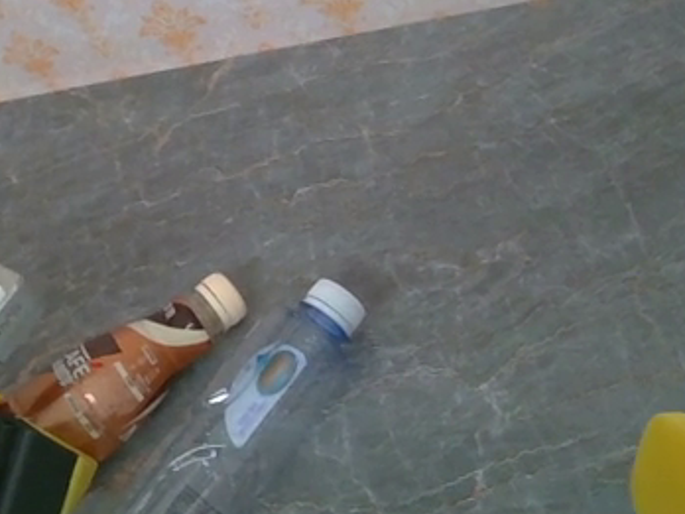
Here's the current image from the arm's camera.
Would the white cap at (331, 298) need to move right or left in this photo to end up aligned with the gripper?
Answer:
left
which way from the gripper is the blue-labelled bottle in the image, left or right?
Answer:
right
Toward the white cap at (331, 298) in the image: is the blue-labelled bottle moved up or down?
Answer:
up
